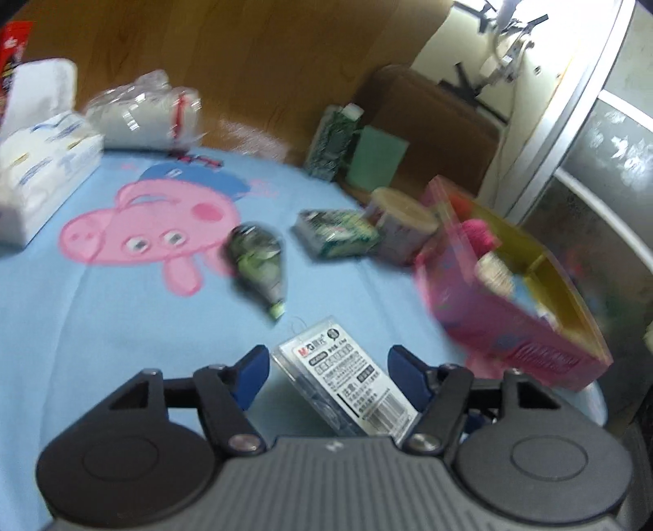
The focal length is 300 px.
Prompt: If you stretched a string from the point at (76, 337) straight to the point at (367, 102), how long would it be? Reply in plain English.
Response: The point at (367, 102) lies at a distance from the point at (76, 337) of about 52.4cm.

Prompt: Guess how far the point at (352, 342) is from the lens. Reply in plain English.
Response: Seen from the camera, the point at (352, 342) lies at a depth of 18.0cm.

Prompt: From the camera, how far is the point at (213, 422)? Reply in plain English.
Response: The point at (213, 422) lies at roughly 6.4cm from the camera.

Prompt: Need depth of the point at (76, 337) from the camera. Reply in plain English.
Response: The distance between the lens and the point at (76, 337) is 12.9cm.

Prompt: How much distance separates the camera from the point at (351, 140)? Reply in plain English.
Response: The camera is separated from the point at (351, 140) by 47.3cm.

